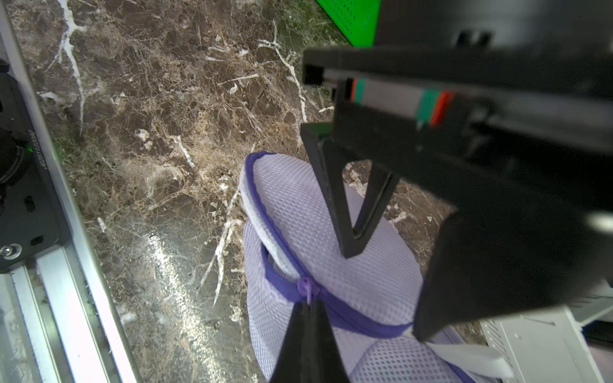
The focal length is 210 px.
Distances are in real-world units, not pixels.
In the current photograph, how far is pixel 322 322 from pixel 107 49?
0.38 m

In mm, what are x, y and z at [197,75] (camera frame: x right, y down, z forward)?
(-139, -142, 279)

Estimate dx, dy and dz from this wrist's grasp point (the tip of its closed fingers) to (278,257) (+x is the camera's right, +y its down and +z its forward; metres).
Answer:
(-0.014, -0.020, 0.015)

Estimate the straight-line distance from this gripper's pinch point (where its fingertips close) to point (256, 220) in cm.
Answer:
5.0

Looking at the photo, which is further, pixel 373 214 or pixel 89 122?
pixel 89 122

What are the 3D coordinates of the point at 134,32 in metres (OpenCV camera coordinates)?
(-0.223, -0.197, 0.282)

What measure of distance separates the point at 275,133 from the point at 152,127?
14.3cm

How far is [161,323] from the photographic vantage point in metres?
0.20

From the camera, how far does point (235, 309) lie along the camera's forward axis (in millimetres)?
214

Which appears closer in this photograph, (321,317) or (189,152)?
(321,317)

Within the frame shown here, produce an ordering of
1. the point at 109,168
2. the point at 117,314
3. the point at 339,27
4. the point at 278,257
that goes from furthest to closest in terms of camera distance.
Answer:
the point at 339,27 > the point at 109,168 > the point at 117,314 > the point at 278,257

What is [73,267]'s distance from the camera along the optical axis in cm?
20.2

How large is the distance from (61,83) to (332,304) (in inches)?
14.54

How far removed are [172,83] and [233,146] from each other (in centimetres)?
11.1

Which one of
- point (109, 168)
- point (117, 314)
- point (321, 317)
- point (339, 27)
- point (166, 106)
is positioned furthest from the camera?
point (339, 27)

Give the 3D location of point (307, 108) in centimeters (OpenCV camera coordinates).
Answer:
(0.5, -10.7, 29.3)

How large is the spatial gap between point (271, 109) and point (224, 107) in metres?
0.06

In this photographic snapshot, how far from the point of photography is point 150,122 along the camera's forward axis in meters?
0.25

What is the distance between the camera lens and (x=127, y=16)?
0.29 m

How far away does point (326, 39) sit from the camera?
0.33 metres

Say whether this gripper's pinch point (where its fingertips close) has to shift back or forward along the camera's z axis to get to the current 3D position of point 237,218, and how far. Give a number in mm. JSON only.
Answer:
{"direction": "forward", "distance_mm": 143}

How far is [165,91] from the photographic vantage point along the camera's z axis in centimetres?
26.6

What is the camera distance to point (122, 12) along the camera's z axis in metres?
0.29

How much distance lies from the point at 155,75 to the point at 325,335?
0.33 m

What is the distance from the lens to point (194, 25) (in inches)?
11.82

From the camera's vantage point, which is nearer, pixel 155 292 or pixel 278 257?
pixel 278 257

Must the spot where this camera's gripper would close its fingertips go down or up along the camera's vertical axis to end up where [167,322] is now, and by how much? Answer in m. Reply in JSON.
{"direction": "down", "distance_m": 0.064}
